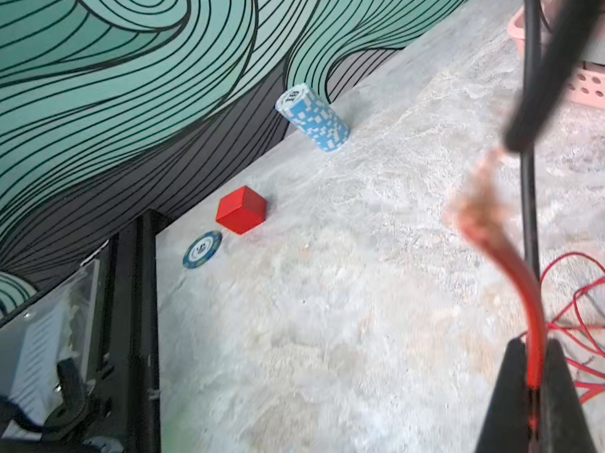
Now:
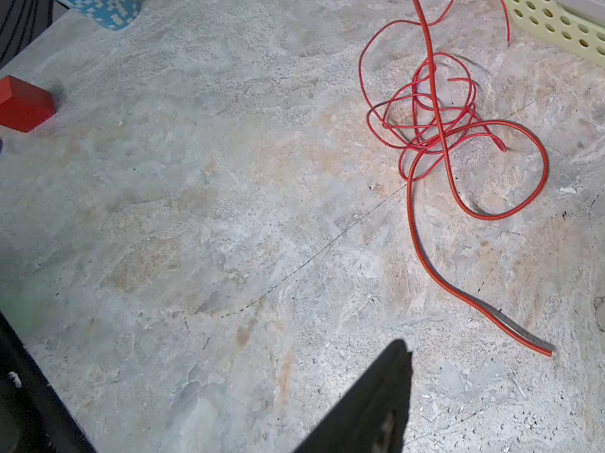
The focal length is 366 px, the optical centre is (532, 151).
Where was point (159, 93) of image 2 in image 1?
[343, 223]
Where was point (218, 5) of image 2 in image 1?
[408, 143]
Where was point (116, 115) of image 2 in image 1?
[306, 236]
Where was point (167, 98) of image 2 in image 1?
[349, 229]
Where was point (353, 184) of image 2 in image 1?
hidden
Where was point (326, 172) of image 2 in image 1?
[480, 375]
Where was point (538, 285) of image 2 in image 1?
out of view
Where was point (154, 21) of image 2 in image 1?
[356, 149]
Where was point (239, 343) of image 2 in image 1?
out of view
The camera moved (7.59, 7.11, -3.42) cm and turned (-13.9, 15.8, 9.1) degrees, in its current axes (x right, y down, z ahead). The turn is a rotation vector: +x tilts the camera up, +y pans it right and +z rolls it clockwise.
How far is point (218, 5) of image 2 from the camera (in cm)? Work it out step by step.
Same point in image 1: (408, 143)
Lens distortion: small, but non-square pixels can throw off triangulation
Estimated depth ≈ 37.5 cm
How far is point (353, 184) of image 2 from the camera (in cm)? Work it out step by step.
Same point in image 1: hidden, so can't triangulate
Estimated depth ≈ 27.7 cm
